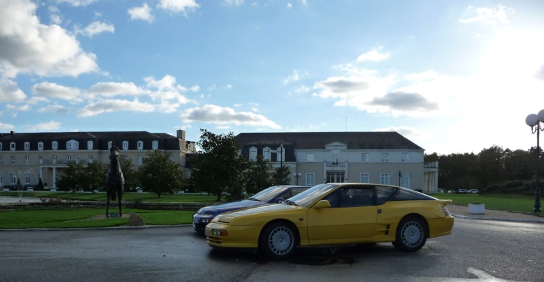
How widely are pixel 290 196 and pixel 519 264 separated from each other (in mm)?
6450

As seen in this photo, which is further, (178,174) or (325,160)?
(325,160)

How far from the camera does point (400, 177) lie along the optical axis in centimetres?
7075

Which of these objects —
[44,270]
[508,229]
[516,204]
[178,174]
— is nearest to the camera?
[44,270]

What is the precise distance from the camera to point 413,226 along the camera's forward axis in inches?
394

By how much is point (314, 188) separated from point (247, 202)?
9.63 ft

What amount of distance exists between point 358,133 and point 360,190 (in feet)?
213

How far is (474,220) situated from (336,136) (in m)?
54.1

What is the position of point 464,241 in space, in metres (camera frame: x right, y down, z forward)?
(4.80, 2.50, 11.67)

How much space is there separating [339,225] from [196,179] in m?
26.9

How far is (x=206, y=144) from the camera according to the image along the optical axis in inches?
1373

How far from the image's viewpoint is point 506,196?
5281cm

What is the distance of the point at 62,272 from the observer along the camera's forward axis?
7840 millimetres

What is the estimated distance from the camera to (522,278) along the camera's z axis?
751cm

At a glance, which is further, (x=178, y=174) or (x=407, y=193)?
(x=178, y=174)

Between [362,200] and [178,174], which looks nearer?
[362,200]

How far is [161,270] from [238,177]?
26.5 meters

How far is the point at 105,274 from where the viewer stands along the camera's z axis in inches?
301

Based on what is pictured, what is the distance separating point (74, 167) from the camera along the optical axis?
5078cm

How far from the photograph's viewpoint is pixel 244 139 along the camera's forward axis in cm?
7494

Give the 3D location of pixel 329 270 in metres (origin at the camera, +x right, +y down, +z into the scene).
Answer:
(0.99, 2.23, 8.10)

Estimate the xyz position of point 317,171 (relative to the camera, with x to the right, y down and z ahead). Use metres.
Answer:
(6.90, 4.72, 71.50)

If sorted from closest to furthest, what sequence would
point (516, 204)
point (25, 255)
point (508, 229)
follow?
1. point (25, 255)
2. point (508, 229)
3. point (516, 204)
